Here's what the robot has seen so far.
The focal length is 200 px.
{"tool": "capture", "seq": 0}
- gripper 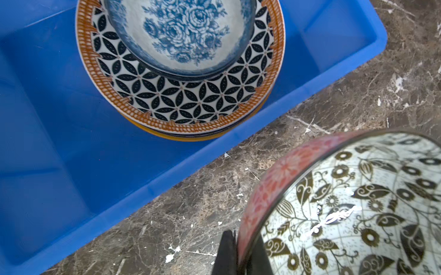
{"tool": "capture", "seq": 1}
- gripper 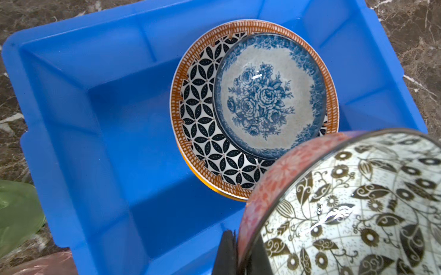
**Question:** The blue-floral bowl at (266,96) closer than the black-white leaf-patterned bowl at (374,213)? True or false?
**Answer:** false

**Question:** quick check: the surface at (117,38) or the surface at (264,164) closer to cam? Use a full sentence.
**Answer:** Between the surface at (117,38) and the surface at (264,164), the lens is nearest to the surface at (117,38).

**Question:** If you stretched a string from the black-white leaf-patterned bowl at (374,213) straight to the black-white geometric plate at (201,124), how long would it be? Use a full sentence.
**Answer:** The segment joining the black-white leaf-patterned bowl at (374,213) and the black-white geometric plate at (201,124) has a length of 185 mm.

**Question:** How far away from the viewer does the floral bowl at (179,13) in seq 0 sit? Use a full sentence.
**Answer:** Along the camera's viewing axis, the floral bowl at (179,13) in seq 0 is 204 mm out.

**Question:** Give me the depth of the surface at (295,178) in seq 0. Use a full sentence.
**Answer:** The distance from the camera to the surface at (295,178) in seq 0 is 71 mm.

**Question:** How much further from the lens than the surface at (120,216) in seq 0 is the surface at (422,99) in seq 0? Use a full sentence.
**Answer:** Along the viewing axis, the surface at (422,99) in seq 0 lies beyond the surface at (120,216) in seq 0 by 131 mm.

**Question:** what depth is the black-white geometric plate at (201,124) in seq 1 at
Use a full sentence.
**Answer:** The camera is separated from the black-white geometric plate at (201,124) in seq 1 by 246 mm.

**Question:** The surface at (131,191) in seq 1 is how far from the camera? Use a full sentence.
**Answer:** The camera sees the surface at (131,191) in seq 1 at a depth of 259 mm.

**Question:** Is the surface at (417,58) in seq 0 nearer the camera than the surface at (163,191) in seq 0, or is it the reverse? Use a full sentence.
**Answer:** Between the surface at (417,58) in seq 0 and the surface at (163,191) in seq 0, the lens is nearest to the surface at (163,191) in seq 0.

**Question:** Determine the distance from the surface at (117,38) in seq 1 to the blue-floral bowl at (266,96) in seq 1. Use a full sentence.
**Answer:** The estimated distance from the blue-floral bowl at (266,96) in seq 1 to the surface at (117,38) in seq 1 is 167 mm.

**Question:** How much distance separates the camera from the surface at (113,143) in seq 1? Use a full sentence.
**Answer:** The picture puts the surface at (113,143) in seq 1 at a depth of 264 mm.

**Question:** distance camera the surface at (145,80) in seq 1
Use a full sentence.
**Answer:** The range from the camera to the surface at (145,80) in seq 1 is 276 mm.

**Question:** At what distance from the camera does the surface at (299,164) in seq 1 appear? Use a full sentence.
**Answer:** By my estimate, the surface at (299,164) in seq 1 is 75 mm from the camera.

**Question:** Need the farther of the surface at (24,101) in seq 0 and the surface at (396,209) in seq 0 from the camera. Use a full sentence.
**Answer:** Between the surface at (24,101) in seq 0 and the surface at (396,209) in seq 0, the more distant from the lens is the surface at (24,101) in seq 0.

